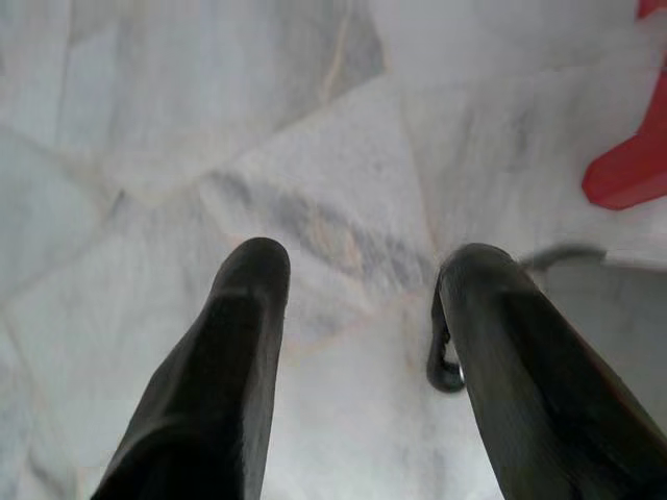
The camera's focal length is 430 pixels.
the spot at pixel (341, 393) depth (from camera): 621 millimetres
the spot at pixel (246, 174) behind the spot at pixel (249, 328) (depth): 604 millimetres
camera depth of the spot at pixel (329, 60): 677 millimetres
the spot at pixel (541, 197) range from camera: 620 millimetres
